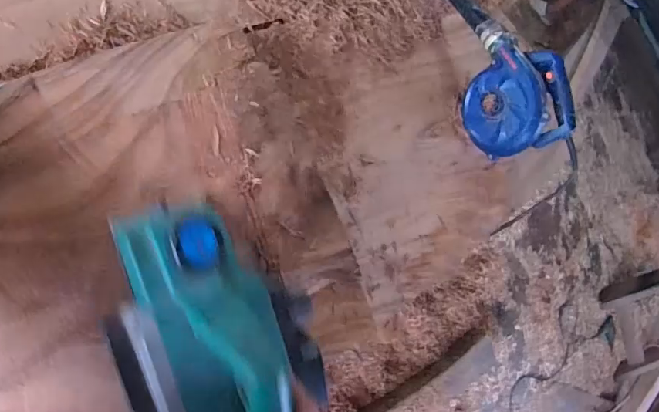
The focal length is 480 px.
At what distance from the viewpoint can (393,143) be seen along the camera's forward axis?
0.697 metres

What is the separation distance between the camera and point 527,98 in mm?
691

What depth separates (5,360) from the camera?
0.346 m

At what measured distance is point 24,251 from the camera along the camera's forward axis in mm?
383

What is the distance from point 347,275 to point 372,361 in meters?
1.165

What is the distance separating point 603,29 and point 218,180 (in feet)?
11.442

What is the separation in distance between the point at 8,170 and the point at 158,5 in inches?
11.87

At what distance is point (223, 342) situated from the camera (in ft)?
1.074

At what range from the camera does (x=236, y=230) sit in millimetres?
497

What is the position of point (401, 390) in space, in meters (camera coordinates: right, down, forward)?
(0.262, 0.577, 1.442)

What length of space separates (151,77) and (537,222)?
2324 millimetres

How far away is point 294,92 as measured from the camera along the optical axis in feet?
2.055

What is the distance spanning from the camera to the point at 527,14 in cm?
292.5

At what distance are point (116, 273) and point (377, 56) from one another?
514mm

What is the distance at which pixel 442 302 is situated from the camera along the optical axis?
1828 mm

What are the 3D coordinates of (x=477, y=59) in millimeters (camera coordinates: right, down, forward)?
(299, -267, 849)

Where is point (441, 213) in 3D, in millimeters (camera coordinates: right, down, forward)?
(172, 12, 709)
